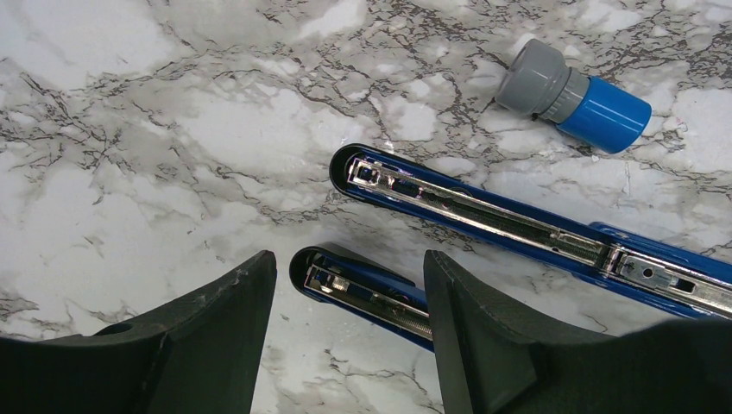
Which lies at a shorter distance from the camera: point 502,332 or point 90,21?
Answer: point 502,332
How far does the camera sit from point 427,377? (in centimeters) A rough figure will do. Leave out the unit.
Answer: 22
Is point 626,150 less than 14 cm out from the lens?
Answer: No
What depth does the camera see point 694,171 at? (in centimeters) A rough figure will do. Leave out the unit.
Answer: 19
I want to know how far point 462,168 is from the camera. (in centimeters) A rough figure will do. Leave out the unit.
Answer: 21
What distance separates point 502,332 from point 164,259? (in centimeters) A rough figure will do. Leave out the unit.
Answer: 23
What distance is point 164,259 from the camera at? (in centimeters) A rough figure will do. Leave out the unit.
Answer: 24
